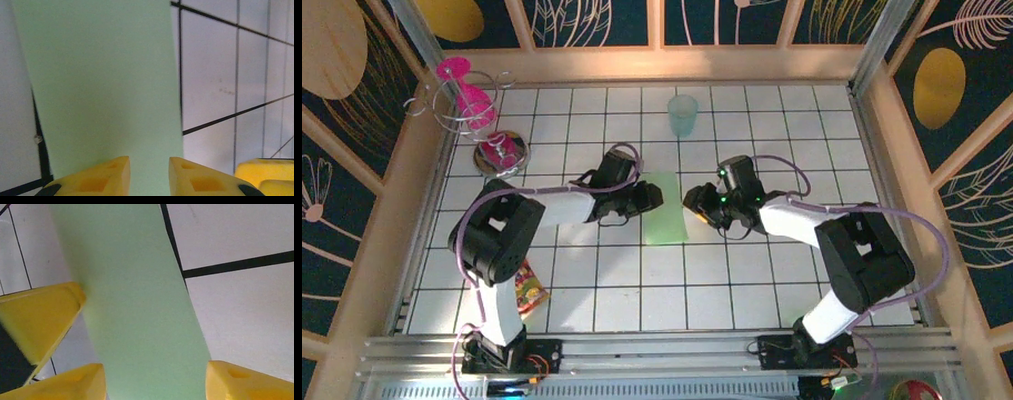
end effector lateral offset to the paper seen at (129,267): left by 0.014 m
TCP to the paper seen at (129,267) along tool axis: 0.077 m
